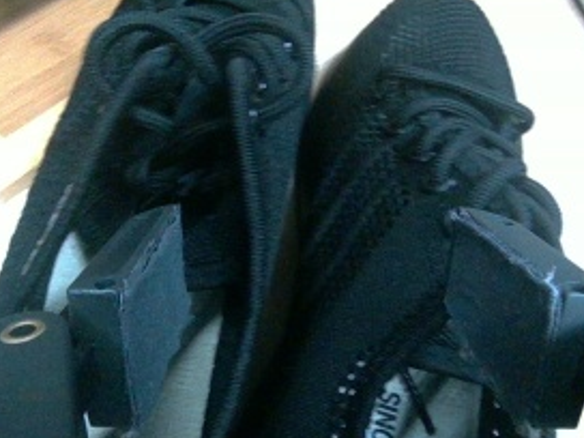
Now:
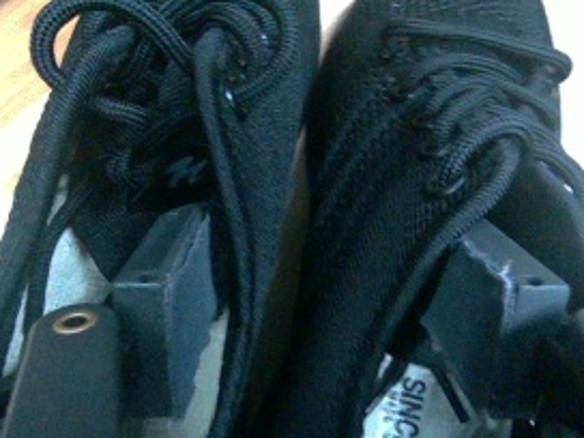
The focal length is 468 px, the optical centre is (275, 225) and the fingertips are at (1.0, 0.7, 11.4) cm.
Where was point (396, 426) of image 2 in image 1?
[372, 434]
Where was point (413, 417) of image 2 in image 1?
[388, 427]
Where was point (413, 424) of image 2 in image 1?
[388, 433]
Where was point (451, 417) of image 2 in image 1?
[421, 428]
